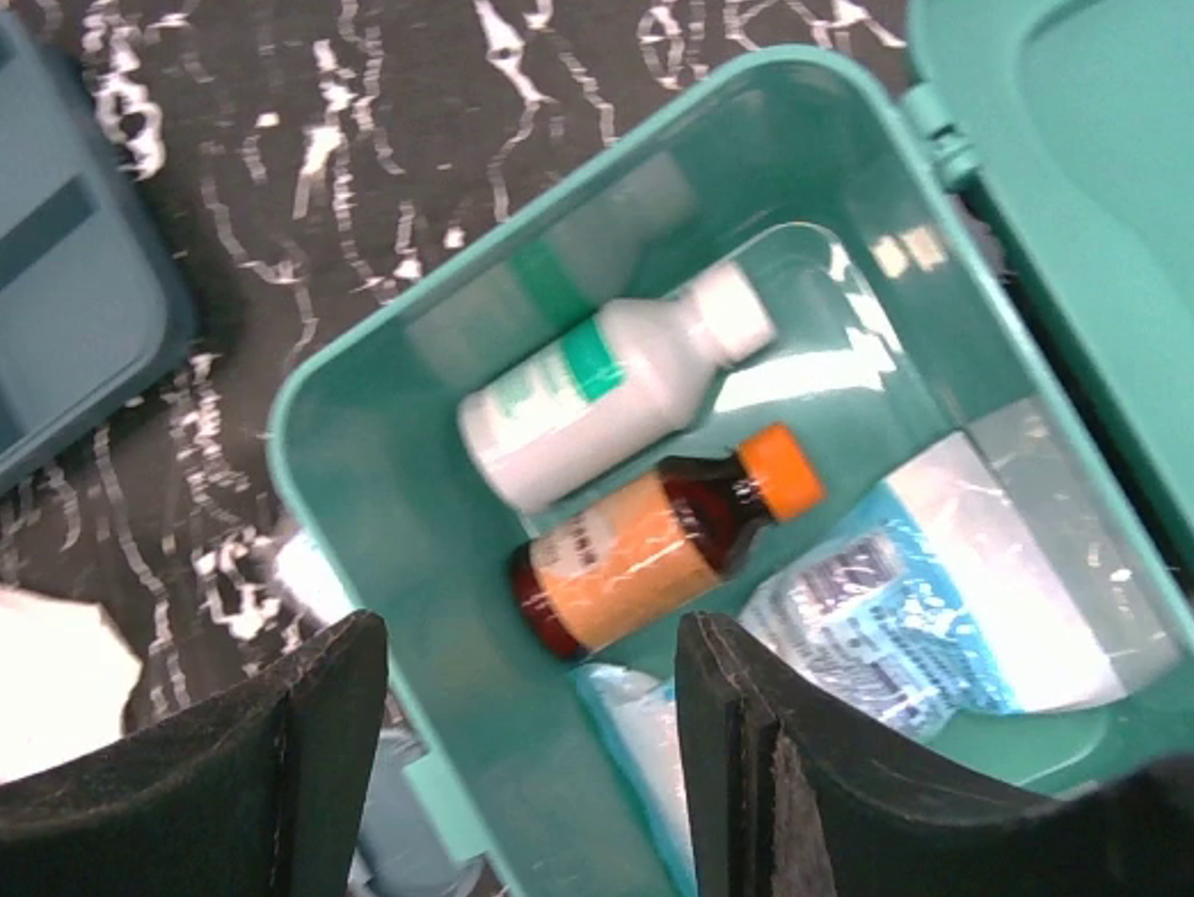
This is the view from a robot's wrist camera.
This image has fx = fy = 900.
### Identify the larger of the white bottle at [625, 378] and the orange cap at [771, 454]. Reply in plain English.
That's the white bottle.

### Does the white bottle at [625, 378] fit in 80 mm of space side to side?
Yes.

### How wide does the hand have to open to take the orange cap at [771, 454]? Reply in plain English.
Probably around 17 mm.

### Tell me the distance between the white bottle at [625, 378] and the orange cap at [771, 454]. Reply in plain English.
Roughly 49 mm in a straight line.

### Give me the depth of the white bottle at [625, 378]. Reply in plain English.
269 mm.

